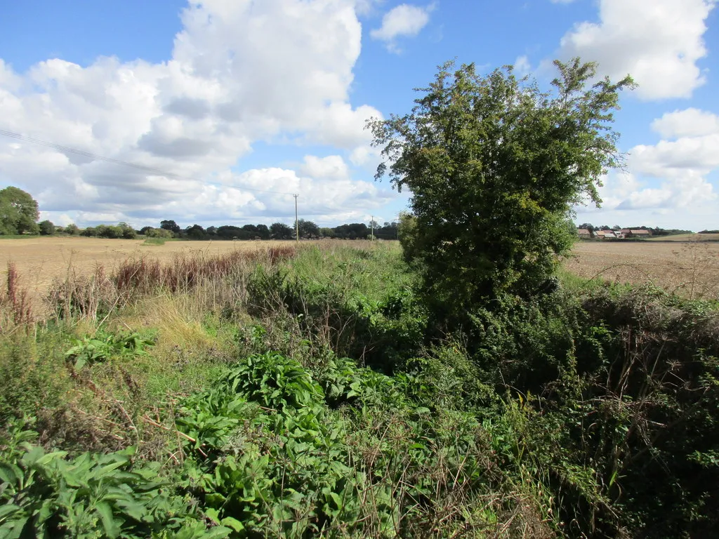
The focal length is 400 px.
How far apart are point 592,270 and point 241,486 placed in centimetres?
1668

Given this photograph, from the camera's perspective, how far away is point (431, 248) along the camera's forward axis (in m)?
7.97

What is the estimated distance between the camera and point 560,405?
453 centimetres

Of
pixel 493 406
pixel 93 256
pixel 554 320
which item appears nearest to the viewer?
pixel 493 406

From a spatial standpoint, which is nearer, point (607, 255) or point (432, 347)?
point (432, 347)

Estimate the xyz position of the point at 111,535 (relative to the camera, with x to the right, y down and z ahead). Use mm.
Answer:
(-1060, 1135, 1704)

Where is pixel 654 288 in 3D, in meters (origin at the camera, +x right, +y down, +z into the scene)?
(3.78, 0.25, 5.11)

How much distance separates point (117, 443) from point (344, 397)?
2.50 m

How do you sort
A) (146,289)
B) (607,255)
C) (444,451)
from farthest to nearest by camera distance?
(607,255)
(146,289)
(444,451)

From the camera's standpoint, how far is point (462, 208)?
7.33 m

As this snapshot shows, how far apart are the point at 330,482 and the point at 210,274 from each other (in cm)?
849

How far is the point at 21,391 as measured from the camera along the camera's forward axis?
300 centimetres

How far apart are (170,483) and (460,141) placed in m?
7.10

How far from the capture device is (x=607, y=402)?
3768 millimetres

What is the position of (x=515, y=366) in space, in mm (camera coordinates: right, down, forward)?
(2137, 1330, 5457)

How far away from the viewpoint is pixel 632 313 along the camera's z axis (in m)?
4.91

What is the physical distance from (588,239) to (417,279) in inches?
162

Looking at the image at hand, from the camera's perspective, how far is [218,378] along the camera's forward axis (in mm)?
4723

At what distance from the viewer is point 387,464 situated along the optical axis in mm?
2881

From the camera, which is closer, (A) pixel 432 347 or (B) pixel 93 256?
(A) pixel 432 347

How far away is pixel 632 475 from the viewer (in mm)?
3570

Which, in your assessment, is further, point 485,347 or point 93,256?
point 93,256

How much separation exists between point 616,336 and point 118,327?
7388 millimetres
